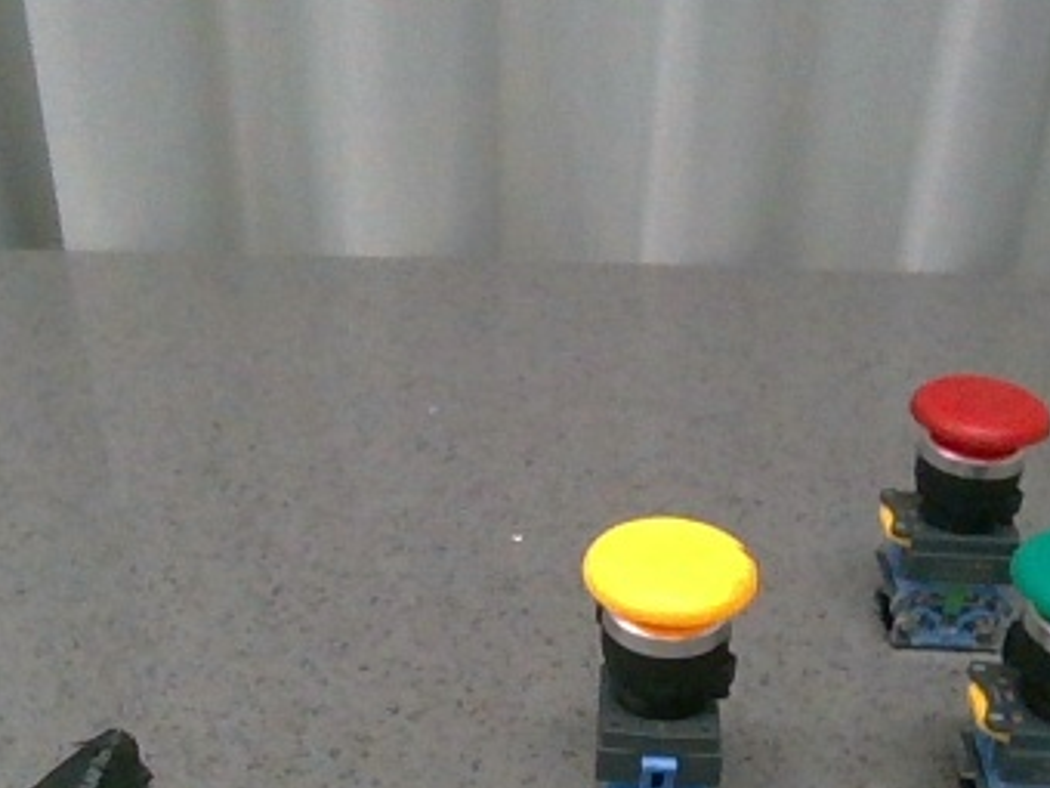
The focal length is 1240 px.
Suppose a toy car drives from the red cap at (x=980, y=418) straight to the photo's right side. Does it have to cross the middle of the photo?
[a] yes [b] no
Answer: [b] no
Poking the red cap at (x=980, y=418) so it drifts away from the yellow mushroom-capped button at (x=665, y=573): right or left side, as the camera sees it?
[a] right [b] left
Answer: [b] left
If y increases upward from the bottom of the image, is the y of the red cap at (x=980, y=418) minus the y of the yellow mushroom-capped button at (x=665, y=573) positive or negative?
[a] positive [b] negative
Answer: [a] positive
